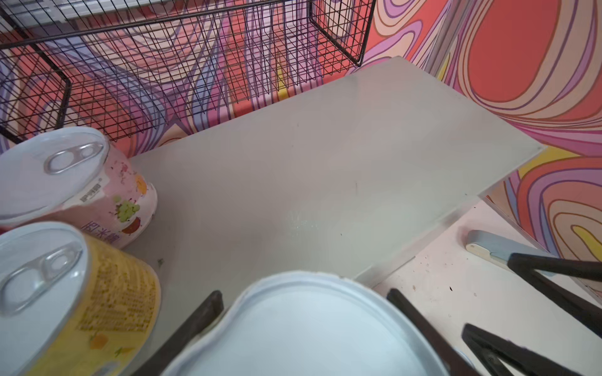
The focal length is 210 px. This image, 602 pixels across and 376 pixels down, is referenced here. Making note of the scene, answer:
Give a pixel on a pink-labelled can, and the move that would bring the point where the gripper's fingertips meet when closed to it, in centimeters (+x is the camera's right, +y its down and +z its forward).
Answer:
(74, 182), offset (-14.4, -5.2, 3.9)

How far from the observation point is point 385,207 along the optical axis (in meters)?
0.182

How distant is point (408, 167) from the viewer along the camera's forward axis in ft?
0.671

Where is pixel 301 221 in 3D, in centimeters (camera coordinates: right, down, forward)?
(-0.2, 3.0, 17.8)

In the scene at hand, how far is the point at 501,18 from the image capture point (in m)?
0.458

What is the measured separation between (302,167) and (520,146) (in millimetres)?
222

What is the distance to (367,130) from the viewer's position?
235 mm

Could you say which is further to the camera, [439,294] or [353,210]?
[439,294]

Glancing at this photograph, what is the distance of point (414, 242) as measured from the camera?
168 millimetres

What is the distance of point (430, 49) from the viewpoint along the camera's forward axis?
589mm

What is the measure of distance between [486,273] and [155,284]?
2.046 feet

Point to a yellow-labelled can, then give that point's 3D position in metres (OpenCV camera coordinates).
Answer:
(65, 299), at (-0.107, 0.049, 0.095)

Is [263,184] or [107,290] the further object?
[263,184]

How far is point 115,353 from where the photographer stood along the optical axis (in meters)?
0.118

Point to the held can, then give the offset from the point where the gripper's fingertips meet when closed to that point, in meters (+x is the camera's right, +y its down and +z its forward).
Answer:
[309,332], offset (0.003, -0.011, -0.034)

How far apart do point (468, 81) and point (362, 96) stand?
0.494 metres

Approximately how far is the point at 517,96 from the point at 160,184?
713 mm

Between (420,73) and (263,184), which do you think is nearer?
(263,184)

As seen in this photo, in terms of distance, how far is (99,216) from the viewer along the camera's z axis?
0.477ft

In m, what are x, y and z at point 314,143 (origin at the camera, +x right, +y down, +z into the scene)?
(0.012, -0.042, 0.228)
